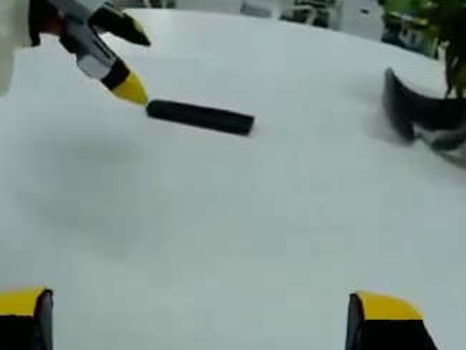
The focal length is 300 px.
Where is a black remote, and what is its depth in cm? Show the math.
Pixel: (197, 117)
Edges: (148, 106), (252, 126)
Span in the image = sqrt((252 - 148)**2 + (126 - 106)**2) = 106 px
Real span ~ 15.2 cm
Depth = focal length * real span / span in the image = 300 * 15.2 / 106 = 43.0 cm
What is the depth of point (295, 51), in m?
0.70
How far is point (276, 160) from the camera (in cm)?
35.1
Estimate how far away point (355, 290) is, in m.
0.21
